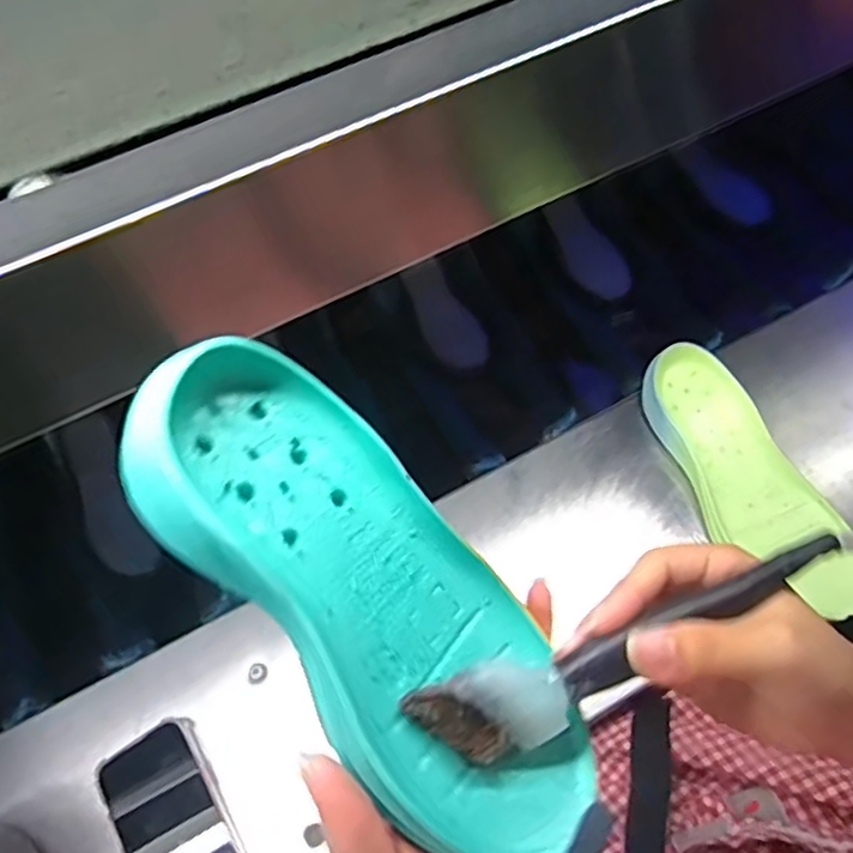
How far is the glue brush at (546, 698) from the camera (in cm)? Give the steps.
Opposite edges: (401, 712), (843, 545)
Actual span parallel to the image plane ≈ 16.9 cm
Span in pixels = √((843 - 401)² + (712 - 545)²) = 472 px
Focal length ≈ 730 px
Depth = focal length · actual span / span in pixels = 730 · 16.9 / 472 = 26.1 cm
